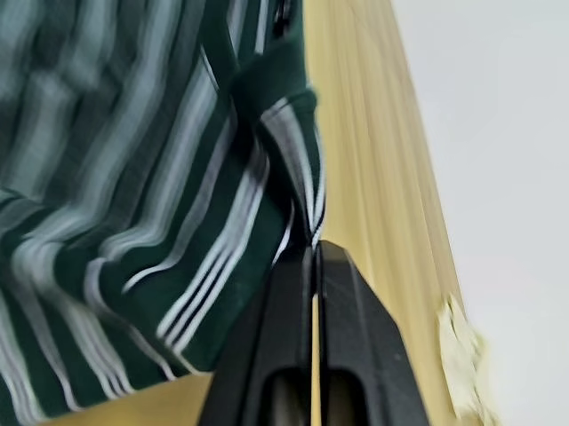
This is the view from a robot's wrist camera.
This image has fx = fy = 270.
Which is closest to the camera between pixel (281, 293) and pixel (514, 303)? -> pixel (281, 293)
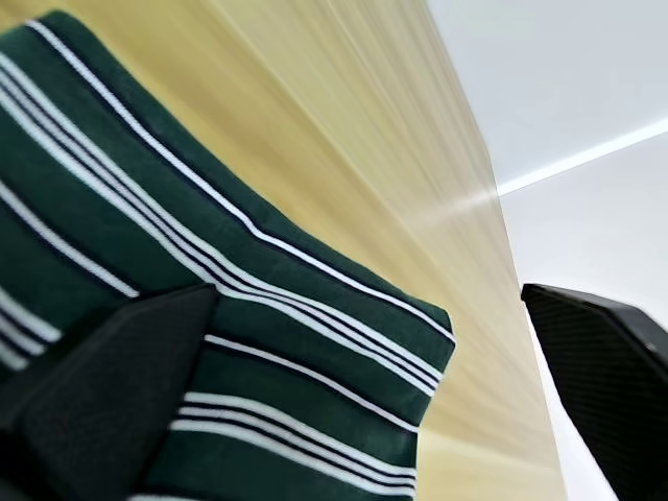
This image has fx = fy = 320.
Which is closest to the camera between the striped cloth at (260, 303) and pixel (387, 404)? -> striped cloth at (260, 303)
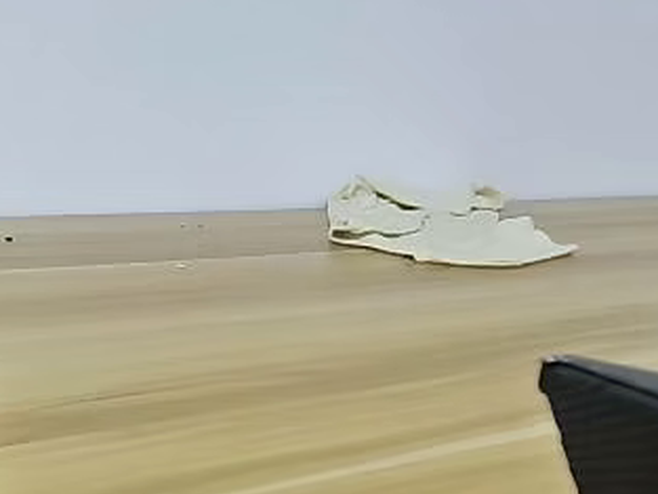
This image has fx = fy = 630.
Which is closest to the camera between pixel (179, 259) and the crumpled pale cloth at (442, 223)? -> pixel (179, 259)
